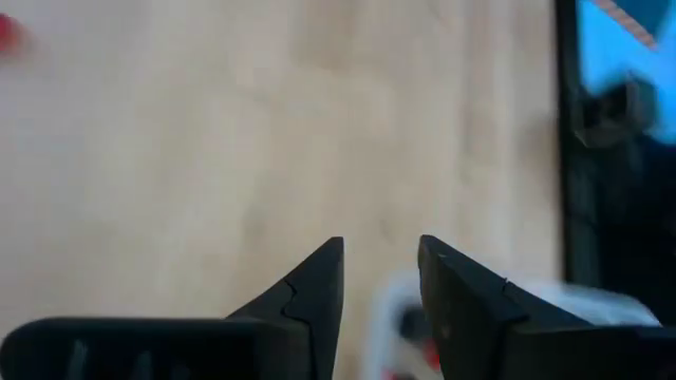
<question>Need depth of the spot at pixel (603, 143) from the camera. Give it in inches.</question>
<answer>10.4 inches</answer>
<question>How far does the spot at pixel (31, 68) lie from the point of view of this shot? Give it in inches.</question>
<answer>7.8 inches</answer>
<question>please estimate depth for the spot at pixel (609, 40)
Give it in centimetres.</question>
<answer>34.0 centimetres</answer>
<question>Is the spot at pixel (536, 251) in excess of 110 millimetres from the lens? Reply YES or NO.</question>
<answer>YES</answer>
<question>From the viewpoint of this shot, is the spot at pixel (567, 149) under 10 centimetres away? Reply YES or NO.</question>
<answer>NO</answer>
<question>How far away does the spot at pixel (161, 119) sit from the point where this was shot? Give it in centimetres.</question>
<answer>21.1 centimetres</answer>
